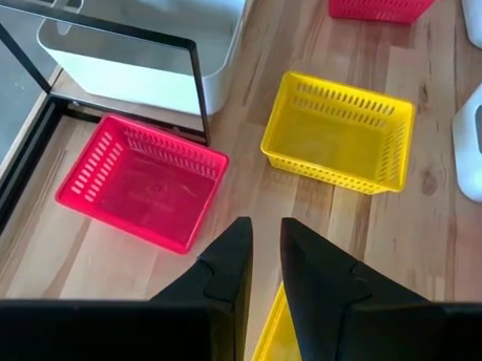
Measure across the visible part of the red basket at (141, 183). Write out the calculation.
Real span ≈ 11.3 cm
Opposite edges: (121, 229), (162, 131)
Span in the image = √((162 − 121)² + (229 − 131)²) = 106 px
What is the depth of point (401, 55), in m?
0.479
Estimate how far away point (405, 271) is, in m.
0.370
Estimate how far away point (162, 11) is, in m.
0.425
